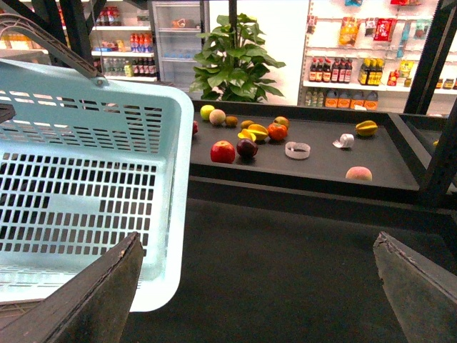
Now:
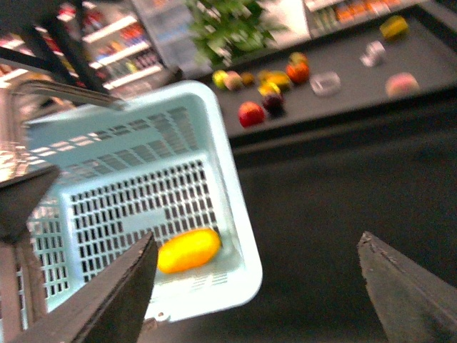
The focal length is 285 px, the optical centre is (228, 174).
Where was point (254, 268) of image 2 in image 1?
[171, 282]
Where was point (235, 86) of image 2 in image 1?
[218, 120]
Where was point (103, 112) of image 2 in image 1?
[81, 81]
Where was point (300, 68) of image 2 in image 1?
[280, 129]
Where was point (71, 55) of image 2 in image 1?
[74, 29]
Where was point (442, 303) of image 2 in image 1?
on the gripper
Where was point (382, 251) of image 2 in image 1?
on the gripper
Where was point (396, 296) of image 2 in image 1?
on the gripper
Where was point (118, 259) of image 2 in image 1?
on the gripper
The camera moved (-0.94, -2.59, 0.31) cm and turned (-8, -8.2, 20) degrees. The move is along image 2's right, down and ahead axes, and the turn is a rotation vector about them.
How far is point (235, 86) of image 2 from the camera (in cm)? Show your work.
Match in image 1: (218, 120)
Lens distortion: small
Corrected for the turn = (218, 120) rotated by (8, 8.2, -20) degrees = (233, 78)
Shift in y = 78 - 86 = -8 px, too small to triangulate
Depth ~ 125.7 cm
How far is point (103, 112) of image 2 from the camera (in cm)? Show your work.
Match in image 1: (81, 81)
Lens distortion: small
Corrected for the turn = (81, 81) rotated by (8, 8.2, -20) degrees = (95, 93)
Shift in y = 93 - 112 = -19 px
Pixels from centre = 93 - 174 = -81 px
Depth = (focal length * move down - pixels from centre * move ahead) / shift = (285 * (-2.59) - (-81) * 0.31) / (-19) = (-738.15 - (-25.11)) / (-19) = -713.04 / (-19) = 37.5 cm
